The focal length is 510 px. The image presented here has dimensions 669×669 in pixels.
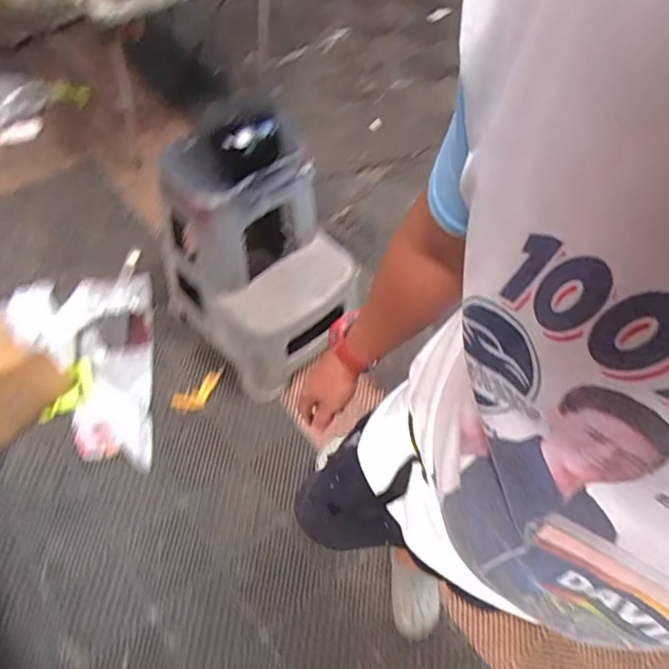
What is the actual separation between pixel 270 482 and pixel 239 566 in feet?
0.776

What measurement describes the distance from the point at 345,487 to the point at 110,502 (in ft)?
3.144

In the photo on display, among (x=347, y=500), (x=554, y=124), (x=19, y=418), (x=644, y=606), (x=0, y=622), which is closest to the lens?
(x=554, y=124)

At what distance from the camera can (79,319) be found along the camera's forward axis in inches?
62.29

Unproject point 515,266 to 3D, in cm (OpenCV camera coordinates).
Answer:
(9.0, -3.3, 26.5)

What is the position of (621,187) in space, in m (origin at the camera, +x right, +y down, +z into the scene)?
(0.112, -0.057, 0.213)

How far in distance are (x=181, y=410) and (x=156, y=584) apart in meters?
0.476

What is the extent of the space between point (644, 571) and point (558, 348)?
147 millimetres

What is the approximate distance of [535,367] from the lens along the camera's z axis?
27.4cm

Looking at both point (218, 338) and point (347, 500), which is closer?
point (347, 500)

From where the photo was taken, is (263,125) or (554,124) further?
(263,125)

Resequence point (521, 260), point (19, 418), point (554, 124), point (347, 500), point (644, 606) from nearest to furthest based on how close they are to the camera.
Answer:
point (554, 124) → point (521, 260) → point (644, 606) → point (347, 500) → point (19, 418)

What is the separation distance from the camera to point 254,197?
121.2 cm

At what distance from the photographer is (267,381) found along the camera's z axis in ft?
5.017

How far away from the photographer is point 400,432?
22.27 inches

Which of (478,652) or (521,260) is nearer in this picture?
(521,260)

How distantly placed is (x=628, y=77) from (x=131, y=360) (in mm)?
1529

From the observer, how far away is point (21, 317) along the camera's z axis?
1486 millimetres

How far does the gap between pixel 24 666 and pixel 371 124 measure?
219.9cm

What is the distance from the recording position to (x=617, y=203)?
215 millimetres

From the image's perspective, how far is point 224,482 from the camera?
1.387 meters

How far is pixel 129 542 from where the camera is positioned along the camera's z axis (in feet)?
4.154

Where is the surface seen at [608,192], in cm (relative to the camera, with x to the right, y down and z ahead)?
(10.9, -5.6, 21.7)
